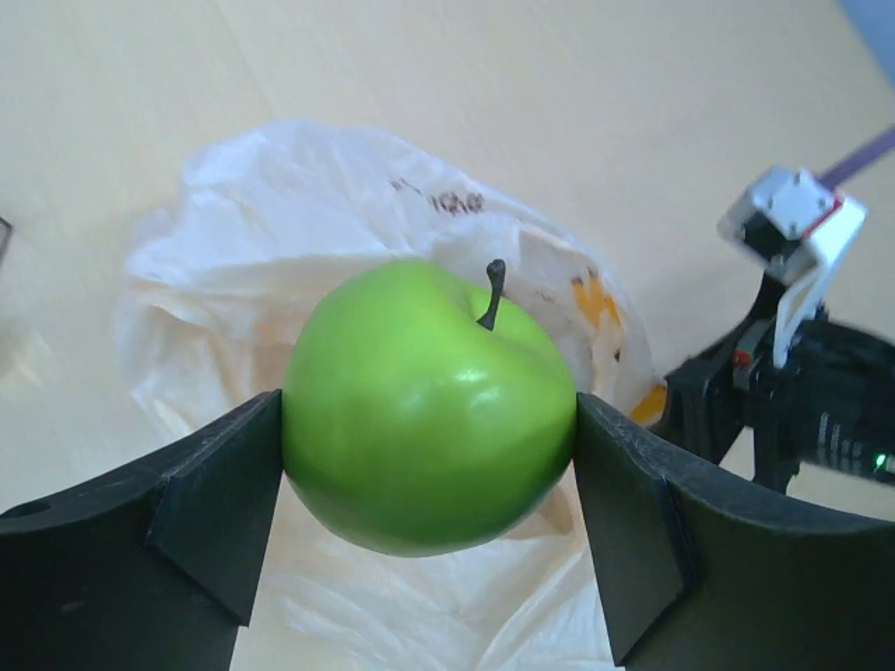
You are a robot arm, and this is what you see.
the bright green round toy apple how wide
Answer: 7.0 centimetres
